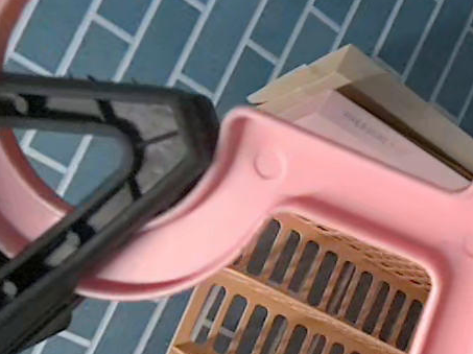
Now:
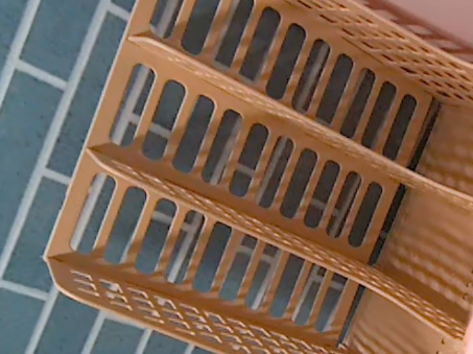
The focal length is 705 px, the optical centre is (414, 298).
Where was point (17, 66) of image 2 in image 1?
hidden
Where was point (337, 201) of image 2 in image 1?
out of view
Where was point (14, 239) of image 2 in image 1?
out of view
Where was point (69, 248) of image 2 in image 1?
out of view
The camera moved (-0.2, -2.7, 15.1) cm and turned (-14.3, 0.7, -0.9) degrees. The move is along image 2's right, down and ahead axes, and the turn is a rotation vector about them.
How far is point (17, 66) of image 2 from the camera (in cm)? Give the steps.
In image 1: hidden, so can't triangulate
Estimated depth ≈ 49.2 cm
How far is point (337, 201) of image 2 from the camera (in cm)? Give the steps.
In image 1: out of view, so can't triangulate
Estimated depth ≈ 62.1 cm
